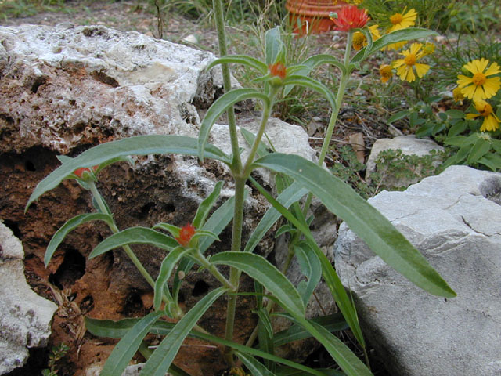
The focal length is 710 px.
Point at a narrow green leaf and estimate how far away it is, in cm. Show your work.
Location: (125, 150)
Endpoints: (33, 191), (216, 147)
Apparent size = sqrt((216 - 33)**2 + (191 - 147)**2) = 188 px
Physical size ~ 10.9 cm
Depth = focal length * physical size / apparent size = 710 * 10.9 / 188 = 41.2 cm
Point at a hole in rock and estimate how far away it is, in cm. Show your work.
Location: (69, 269)
Endpoints: (57, 286), (80, 254)
Apparent size = sqrt((80 - 57)**2 + (286 - 254)**2) = 39 px
Physical size ~ 3.1 cm
Depth = focal length * physical size / apparent size = 710 * 3.1 / 39 = 56.4 cm
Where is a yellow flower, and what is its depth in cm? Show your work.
Location: (411, 63)
Endpoints: (405, 80), (418, 43)
Apparent size = sqrt((418 - 405)**2 + (80 - 43)**2) = 39 px
Physical size ~ 4.0 cm
Depth = focal length * physical size / apparent size = 710 * 4.0 / 39 = 72.8 cm
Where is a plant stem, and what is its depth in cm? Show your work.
Location: (333, 115)
Endpoints: (304, 215), (351, 32)
Apparent size = sqrt((351 - 304)**2 + (215 - 32)**2) = 189 px
Physical size ~ 13.4 cm
Depth = focal length * physical size / apparent size = 710 * 13.4 / 189 = 50.3 cm
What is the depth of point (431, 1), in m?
0.837
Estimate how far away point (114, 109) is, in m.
0.515
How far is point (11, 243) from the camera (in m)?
0.523
